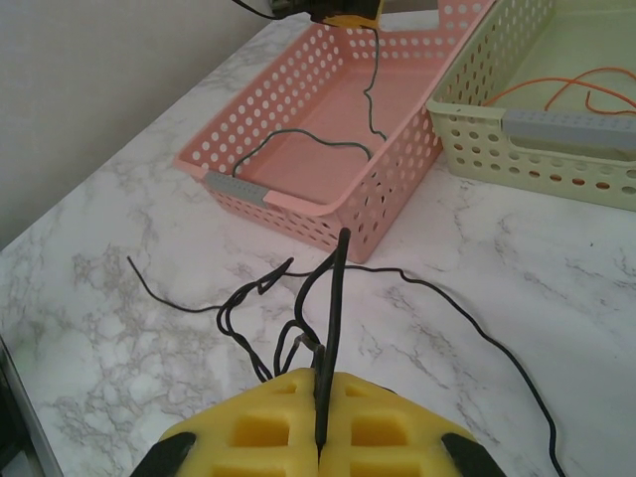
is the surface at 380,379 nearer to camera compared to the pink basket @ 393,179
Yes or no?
yes

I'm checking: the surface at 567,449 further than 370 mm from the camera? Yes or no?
no

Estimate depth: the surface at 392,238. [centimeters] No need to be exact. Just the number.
33

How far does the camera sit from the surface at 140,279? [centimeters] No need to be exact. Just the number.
42

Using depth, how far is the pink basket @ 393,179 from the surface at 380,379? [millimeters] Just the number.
150

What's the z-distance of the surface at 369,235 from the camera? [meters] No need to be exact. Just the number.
0.31

